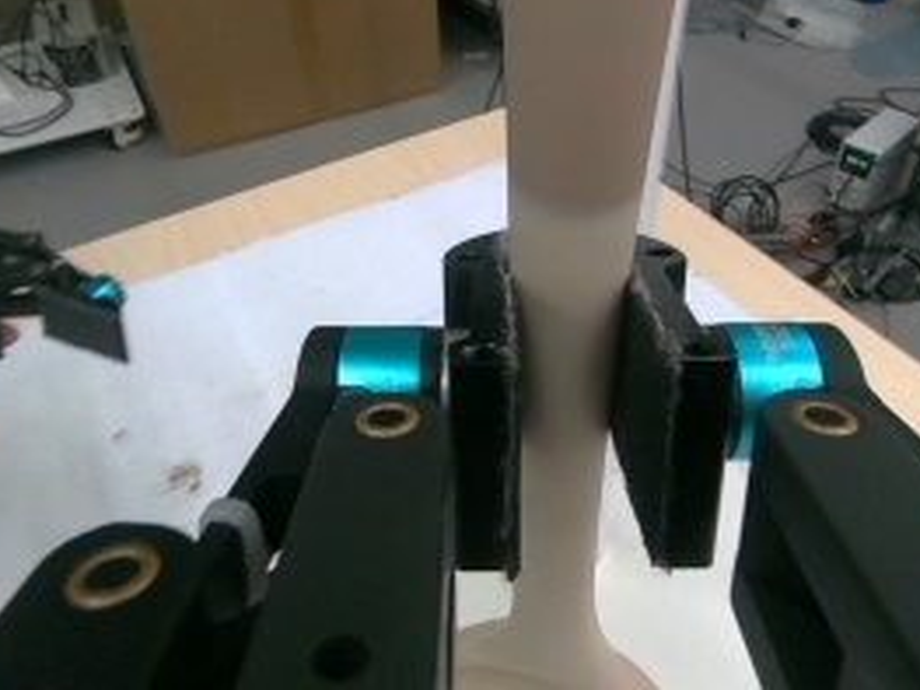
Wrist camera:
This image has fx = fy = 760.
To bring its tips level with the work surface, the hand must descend 0.240 m.
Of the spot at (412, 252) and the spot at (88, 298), the spot at (412, 252) is lower.
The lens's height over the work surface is 0.315 m.
